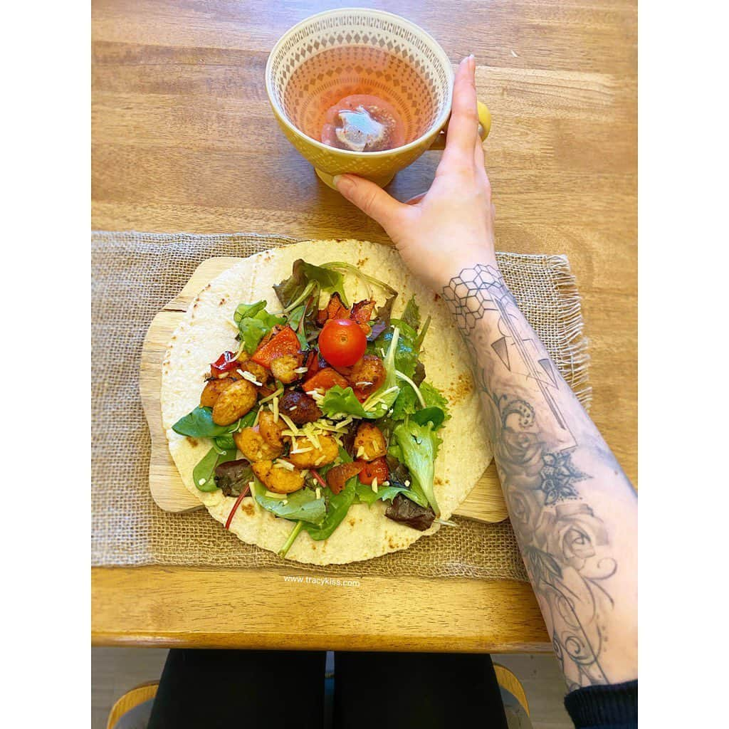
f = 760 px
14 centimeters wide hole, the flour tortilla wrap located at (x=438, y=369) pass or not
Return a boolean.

False

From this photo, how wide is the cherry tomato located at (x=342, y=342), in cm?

Approximately 3.2 centimeters.

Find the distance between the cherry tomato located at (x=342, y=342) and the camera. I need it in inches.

Approximately 20.5 inches.

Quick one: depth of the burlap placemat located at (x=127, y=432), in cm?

Approximately 56.1 centimeters.

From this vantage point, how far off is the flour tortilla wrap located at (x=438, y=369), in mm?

Approximately 564 millimeters.

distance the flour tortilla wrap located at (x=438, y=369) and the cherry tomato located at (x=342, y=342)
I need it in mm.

Approximately 85 millimeters.

